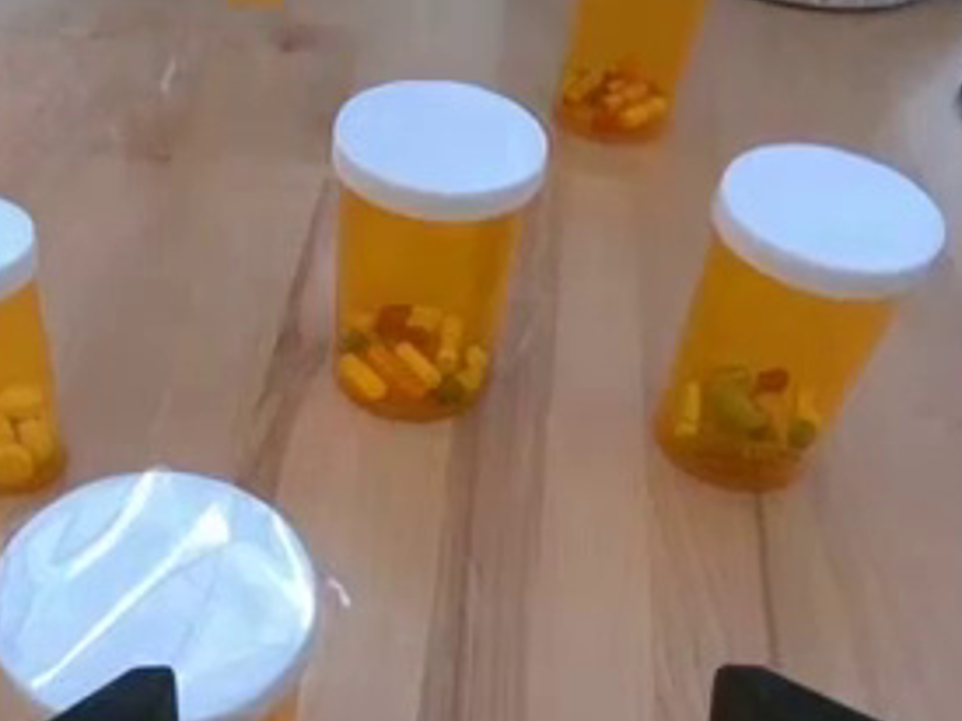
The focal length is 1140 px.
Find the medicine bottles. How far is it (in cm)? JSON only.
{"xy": [439, 253], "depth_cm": 23.6}
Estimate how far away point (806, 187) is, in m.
0.229
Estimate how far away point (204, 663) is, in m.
0.146
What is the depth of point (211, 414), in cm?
27.0
